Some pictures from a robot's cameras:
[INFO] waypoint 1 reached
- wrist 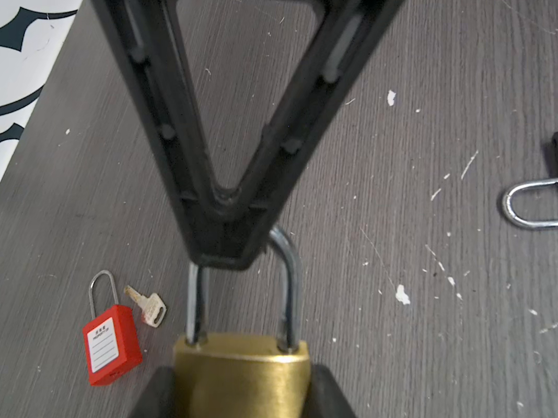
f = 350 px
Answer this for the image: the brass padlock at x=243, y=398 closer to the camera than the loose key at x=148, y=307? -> yes
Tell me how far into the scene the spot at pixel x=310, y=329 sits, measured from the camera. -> The spot at pixel x=310, y=329 has a depth from the camera of 24.2 centimetres.
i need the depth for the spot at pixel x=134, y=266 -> The camera depth at the spot at pixel x=134, y=266 is 31.2 centimetres.
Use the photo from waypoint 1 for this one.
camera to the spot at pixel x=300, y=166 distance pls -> Relative to the camera, the spot at pixel x=300, y=166 sits at a depth of 7.5 centimetres.
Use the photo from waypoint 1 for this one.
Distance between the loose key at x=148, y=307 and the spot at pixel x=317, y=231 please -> The loose key at x=148, y=307 and the spot at pixel x=317, y=231 are 15.5 centimetres apart.
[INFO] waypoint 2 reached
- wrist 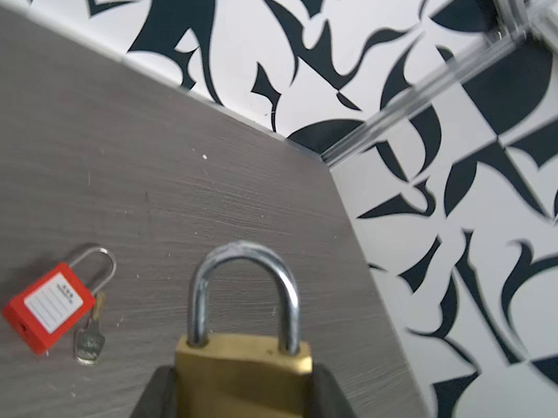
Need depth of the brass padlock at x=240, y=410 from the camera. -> Measured from the camera, the brass padlock at x=240, y=410 is 8.9 centimetres away.
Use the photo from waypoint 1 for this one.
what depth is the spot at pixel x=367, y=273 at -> The distance between the lens and the spot at pixel x=367, y=273 is 24.1 centimetres.
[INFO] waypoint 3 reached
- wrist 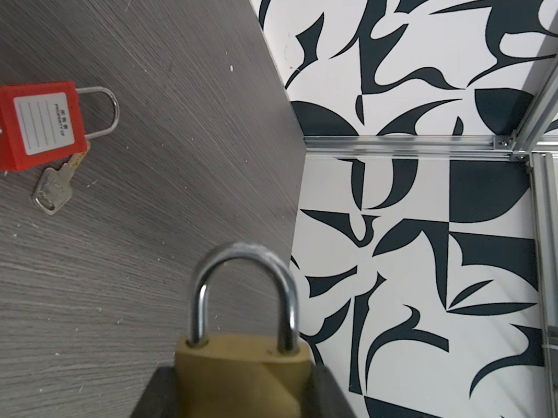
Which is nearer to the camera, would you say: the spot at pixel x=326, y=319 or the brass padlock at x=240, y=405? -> Looking at the spot at pixel x=326, y=319 and the brass padlock at x=240, y=405, what sits nearer the lens is the brass padlock at x=240, y=405.
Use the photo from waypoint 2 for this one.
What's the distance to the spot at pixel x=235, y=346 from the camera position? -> The spot at pixel x=235, y=346 has a depth from the camera of 9.1 centimetres.
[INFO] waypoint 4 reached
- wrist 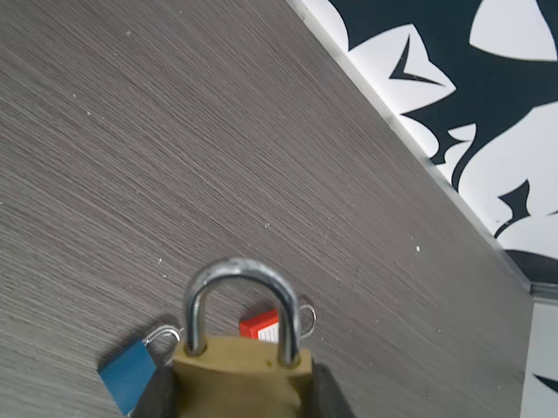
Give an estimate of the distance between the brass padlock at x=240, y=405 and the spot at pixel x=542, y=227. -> Straight-line distance, the brass padlock at x=240, y=405 to the spot at pixel x=542, y=227: 71.0 centimetres.
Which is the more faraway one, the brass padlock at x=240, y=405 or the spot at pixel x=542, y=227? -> As for the brass padlock at x=240, y=405 and the spot at pixel x=542, y=227, the farther away is the spot at pixel x=542, y=227.
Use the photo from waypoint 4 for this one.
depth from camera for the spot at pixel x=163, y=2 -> The depth of the spot at pixel x=163, y=2 is 29.1 centimetres.
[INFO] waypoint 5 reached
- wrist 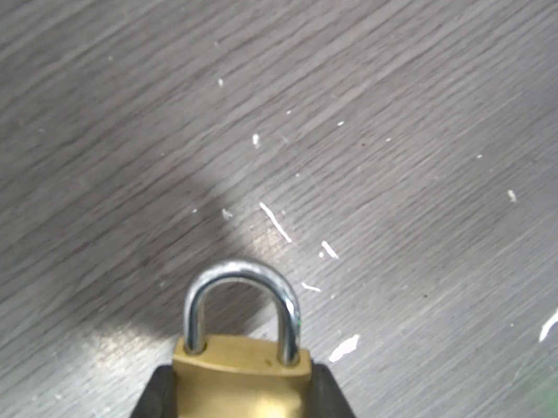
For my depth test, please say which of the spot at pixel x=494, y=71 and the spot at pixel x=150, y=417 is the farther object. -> Of the pair the spot at pixel x=494, y=71 and the spot at pixel x=150, y=417, the one farther out is the spot at pixel x=494, y=71.
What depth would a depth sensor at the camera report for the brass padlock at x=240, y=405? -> The picture puts the brass padlock at x=240, y=405 at a depth of 8.9 centimetres.
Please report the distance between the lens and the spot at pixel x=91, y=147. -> The distance between the lens and the spot at pixel x=91, y=147 is 8.2 centimetres.
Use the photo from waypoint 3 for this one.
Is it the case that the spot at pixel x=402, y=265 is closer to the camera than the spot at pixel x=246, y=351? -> no
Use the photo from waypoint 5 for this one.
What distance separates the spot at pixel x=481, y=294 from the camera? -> From where the picture was taken, the spot at pixel x=481, y=294 is about 15.4 centimetres away.
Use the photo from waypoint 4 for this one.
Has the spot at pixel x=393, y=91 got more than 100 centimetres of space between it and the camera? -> no
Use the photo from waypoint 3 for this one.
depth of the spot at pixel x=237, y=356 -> The camera's distance to the spot at pixel x=237, y=356 comes out to 8.8 centimetres.
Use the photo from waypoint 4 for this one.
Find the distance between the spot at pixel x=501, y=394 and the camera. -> The camera depth at the spot at pixel x=501, y=394 is 65.3 centimetres.
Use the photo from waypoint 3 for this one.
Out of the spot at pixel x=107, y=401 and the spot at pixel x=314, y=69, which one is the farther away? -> Between the spot at pixel x=107, y=401 and the spot at pixel x=314, y=69, the object deeper in the scene is the spot at pixel x=314, y=69.
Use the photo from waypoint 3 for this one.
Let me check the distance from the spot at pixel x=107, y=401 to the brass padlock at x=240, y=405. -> In the real scene, the spot at pixel x=107, y=401 and the brass padlock at x=240, y=405 are separated by 22.9 centimetres, point to point.
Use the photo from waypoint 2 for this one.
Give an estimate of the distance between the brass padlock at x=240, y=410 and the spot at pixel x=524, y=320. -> The vector from the brass padlock at x=240, y=410 to the spot at pixel x=524, y=320 has a length of 68.0 centimetres.
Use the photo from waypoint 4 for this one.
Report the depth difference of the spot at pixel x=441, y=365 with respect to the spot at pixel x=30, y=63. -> The front-to-back separation from the spot at pixel x=30, y=63 back to the spot at pixel x=441, y=365 is 31.7 centimetres.
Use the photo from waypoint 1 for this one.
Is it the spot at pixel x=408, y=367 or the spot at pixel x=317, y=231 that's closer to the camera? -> Comparing how far the spot at pixel x=408, y=367 and the spot at pixel x=317, y=231 are from the camera, the nearer is the spot at pixel x=408, y=367.
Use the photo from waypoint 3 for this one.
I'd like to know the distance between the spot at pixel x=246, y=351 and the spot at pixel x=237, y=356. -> The actual distance between the spot at pixel x=246, y=351 and the spot at pixel x=237, y=356 is close to 0.3 centimetres.
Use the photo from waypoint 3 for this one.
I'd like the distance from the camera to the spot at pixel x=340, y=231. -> The distance between the lens and the spot at pixel x=340, y=231 is 79.5 centimetres.
